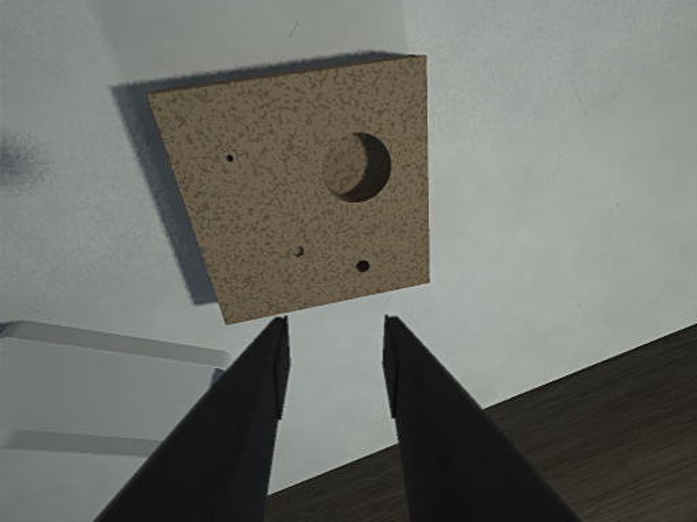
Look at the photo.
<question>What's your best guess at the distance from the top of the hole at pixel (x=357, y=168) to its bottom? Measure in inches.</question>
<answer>about 0.7 in</answer>
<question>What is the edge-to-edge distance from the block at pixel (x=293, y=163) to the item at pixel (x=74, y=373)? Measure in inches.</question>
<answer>about 2.1 in</answer>
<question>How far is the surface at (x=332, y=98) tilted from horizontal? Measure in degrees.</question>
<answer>about 0 degrees</answer>
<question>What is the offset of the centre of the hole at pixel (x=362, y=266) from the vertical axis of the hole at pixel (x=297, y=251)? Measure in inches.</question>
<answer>about 2.1 in</answer>
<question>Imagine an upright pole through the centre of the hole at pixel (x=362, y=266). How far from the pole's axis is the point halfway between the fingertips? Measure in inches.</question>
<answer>about 3.5 in</answer>
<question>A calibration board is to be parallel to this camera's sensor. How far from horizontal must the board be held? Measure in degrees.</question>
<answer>about 30 degrees</answer>
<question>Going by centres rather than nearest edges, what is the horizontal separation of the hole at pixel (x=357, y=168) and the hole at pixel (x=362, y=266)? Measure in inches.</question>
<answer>about 3.0 in</answer>
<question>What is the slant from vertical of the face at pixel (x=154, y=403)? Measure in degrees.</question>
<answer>about 90 degrees</answer>
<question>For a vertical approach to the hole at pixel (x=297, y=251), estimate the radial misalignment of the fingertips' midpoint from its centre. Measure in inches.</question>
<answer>about 2.3 in</answer>
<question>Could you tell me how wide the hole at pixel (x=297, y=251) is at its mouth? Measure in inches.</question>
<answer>about 0.4 in</answer>
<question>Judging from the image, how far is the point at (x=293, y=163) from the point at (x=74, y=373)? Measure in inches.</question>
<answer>about 10.6 in</answer>
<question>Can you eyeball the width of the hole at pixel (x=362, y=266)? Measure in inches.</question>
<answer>about 0.4 in</answer>
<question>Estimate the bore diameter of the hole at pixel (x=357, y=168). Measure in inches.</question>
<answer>about 1.9 in</answer>
